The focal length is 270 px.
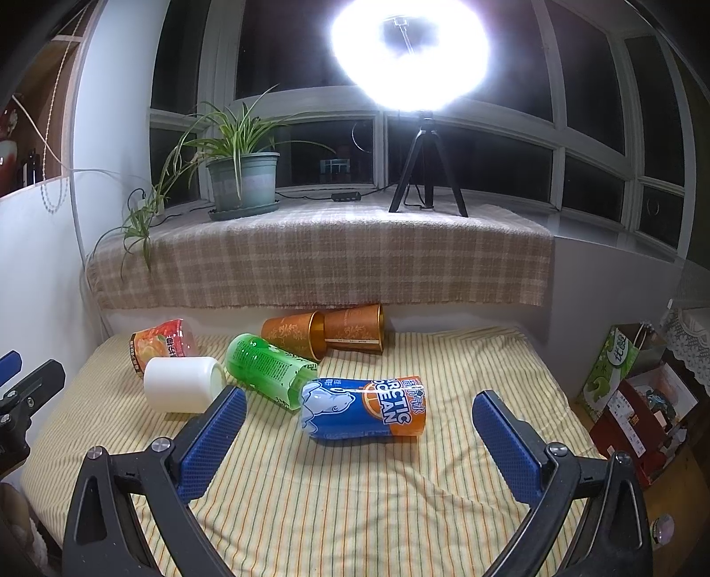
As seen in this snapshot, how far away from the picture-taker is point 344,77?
812 mm

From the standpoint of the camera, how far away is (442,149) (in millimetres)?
382

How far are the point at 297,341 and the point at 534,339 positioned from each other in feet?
1.485

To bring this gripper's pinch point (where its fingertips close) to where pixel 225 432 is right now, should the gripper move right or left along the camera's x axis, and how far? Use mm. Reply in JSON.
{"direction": "left", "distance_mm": 52}

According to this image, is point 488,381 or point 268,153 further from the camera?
point 268,153

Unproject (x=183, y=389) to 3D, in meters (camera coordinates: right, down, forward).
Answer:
(-0.202, 0.094, 0.261)

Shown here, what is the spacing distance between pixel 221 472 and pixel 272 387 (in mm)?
117

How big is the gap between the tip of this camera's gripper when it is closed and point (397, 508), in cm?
16.8

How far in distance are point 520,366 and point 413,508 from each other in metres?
0.269

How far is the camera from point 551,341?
0.470 meters

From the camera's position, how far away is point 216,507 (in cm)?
18.7

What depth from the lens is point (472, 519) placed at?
0.177 meters

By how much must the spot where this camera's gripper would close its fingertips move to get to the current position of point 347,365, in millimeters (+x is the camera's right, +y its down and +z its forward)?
(-15, 47, 263)

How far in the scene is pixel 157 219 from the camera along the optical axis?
56.0cm

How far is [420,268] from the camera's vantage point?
39.7cm

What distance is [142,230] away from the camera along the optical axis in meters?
0.336

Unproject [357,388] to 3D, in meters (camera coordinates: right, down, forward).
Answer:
(0.000, 0.080, 0.265)

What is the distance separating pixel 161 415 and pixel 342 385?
26.2 centimetres

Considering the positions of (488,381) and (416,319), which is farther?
(416,319)

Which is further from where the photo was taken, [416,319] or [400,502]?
[416,319]

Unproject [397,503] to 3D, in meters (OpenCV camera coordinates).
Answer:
(0.037, 0.182, 0.205)

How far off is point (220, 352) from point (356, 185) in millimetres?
893

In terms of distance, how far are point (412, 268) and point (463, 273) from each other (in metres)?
0.084

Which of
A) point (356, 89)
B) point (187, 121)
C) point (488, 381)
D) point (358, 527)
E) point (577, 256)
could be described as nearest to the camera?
point (358, 527)

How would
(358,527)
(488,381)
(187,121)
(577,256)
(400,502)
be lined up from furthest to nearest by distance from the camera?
(187,121) → (577,256) → (488,381) → (400,502) → (358,527)

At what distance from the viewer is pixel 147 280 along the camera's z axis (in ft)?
1.306

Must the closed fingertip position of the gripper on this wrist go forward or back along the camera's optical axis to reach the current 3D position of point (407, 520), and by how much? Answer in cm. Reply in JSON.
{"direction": "forward", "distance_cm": 5.8}
